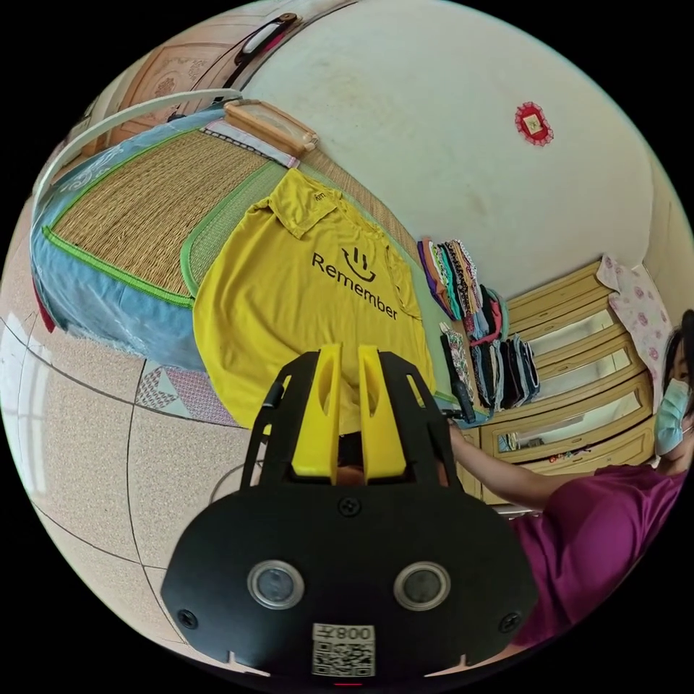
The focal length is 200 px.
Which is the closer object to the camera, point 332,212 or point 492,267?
point 332,212

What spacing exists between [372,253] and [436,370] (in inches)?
24.11

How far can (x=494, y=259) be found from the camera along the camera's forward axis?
1.582m

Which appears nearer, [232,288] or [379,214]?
[232,288]

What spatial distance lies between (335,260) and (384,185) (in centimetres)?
103.0

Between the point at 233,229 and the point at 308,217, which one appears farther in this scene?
the point at 308,217

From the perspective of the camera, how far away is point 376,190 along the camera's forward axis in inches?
45.10

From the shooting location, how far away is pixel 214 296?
0.929ft

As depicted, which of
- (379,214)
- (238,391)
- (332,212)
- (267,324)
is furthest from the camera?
(379,214)

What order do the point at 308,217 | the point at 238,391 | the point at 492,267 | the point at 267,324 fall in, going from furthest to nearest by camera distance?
the point at 492,267, the point at 308,217, the point at 267,324, the point at 238,391

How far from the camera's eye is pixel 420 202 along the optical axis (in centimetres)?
120.6

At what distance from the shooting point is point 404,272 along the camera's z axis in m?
1.008

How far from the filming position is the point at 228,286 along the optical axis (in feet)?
1.018

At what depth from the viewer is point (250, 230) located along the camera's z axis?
0.389 meters

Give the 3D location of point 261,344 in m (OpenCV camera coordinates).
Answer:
(-0.151, -0.016, 0.327)

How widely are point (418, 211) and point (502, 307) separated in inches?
46.89

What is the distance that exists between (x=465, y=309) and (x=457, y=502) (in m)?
1.617

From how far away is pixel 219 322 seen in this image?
0.283 m

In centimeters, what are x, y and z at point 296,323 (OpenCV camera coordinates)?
(-11.2, -6.4, 41.6)

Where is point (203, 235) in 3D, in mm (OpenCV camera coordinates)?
(-303, -244, 312)

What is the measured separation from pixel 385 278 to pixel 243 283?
2.090 ft

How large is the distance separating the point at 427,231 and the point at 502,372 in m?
1.343

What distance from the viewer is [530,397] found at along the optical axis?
1.316 m
